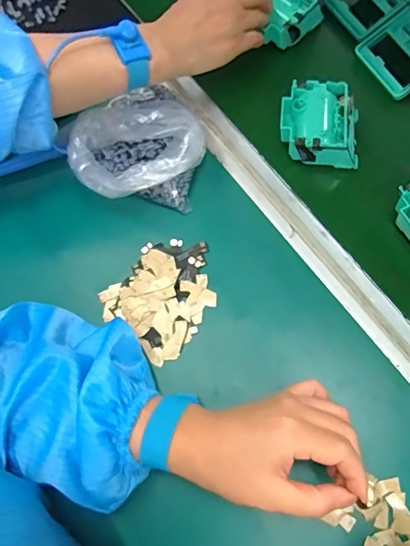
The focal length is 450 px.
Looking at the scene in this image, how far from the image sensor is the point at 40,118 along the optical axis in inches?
15.24

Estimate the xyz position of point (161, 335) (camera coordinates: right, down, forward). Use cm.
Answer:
(-3.7, 5.6, 40.7)

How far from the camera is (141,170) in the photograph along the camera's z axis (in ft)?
1.362

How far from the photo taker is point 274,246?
0.431 metres

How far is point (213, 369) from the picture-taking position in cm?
39.3

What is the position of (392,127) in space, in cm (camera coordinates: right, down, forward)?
(20.1, -15.4, 47.1)

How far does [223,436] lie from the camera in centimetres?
30.7

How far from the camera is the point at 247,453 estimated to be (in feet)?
0.969

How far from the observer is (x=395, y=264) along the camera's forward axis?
41.4 cm

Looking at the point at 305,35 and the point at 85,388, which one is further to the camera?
the point at 305,35

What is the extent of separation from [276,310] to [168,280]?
0.102 metres

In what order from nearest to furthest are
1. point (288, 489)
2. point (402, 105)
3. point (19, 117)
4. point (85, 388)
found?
point (288, 489) < point (85, 388) < point (19, 117) < point (402, 105)

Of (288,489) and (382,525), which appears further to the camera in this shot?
(382,525)

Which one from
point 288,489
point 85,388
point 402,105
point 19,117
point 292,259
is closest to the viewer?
point 288,489

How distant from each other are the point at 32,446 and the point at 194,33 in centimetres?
37.8

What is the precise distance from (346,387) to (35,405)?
0.244m

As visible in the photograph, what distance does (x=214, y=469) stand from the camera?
11.88 inches

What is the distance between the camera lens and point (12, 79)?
352mm

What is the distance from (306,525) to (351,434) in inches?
3.93

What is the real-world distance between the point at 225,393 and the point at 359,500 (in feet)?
0.438

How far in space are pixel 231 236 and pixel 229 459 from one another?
0.700 ft

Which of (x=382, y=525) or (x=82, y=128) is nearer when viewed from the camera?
(x=382, y=525)

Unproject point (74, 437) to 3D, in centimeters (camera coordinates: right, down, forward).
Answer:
(-8.9, 11.4, 31.8)
